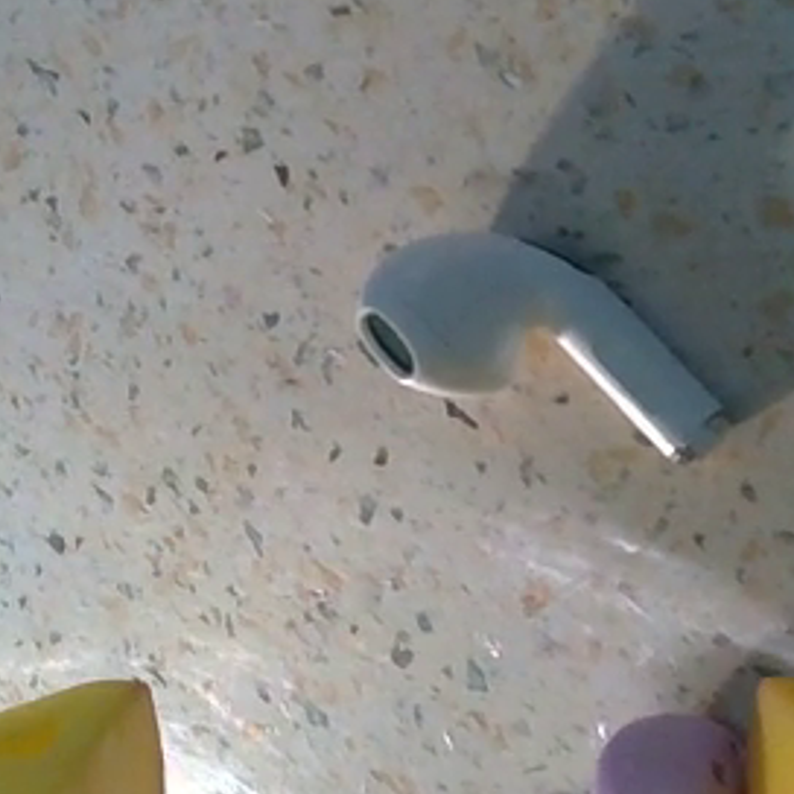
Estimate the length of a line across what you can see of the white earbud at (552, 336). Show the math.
True span ~ 2.8 cm
Endpoints: (366, 288), (691, 373)
Span in pixels = sqrt((691 - 366)**2 + (373 - 288)**2) = 336 px
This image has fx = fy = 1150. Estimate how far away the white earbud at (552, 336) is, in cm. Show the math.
Depth = focal length * true span / span in pixels = 1150 * 2.8 / 336 = 9.6 cm
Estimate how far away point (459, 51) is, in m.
0.11
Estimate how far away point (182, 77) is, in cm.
12.9
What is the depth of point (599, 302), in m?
0.10
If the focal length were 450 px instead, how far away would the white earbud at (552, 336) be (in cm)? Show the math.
Depth = focal length * true span / span in pixels = 450 * 2.8 / 336 = 3.8 cm
